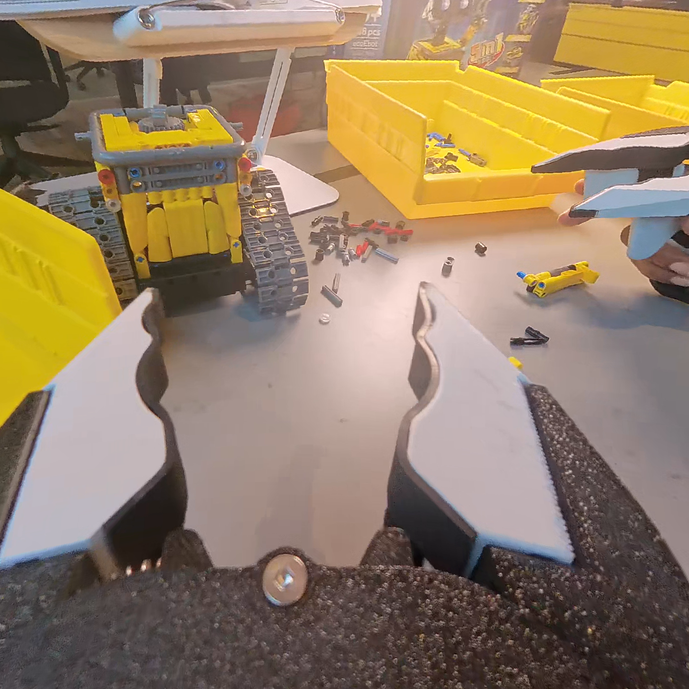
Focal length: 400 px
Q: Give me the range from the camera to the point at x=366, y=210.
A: 0.441 m
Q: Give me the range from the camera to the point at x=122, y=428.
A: 0.074 m
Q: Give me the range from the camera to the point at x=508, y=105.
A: 0.524 m
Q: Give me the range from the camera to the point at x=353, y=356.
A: 0.276 m
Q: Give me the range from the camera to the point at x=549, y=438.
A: 0.083 m
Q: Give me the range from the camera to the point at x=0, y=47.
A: 1.438 m
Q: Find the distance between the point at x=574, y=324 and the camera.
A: 0.333 m
